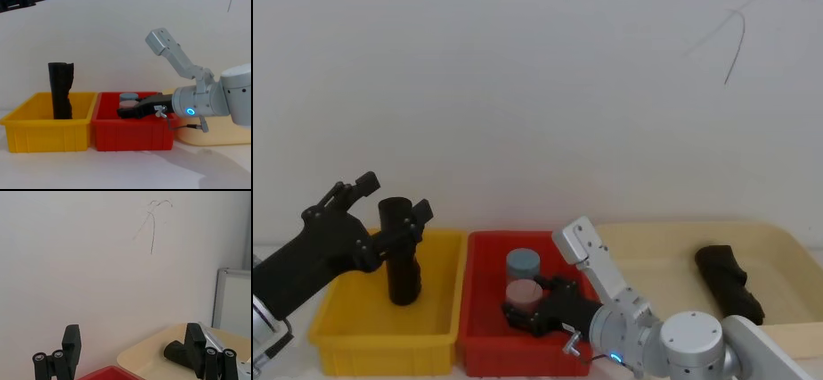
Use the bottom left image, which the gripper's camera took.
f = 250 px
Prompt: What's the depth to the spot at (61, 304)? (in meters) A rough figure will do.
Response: Maybe 0.51m.

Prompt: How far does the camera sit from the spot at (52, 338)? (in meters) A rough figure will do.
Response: Somewhere near 0.51m.

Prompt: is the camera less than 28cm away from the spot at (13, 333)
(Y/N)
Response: N

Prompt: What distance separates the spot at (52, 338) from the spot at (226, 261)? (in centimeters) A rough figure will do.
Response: Approximately 89cm.

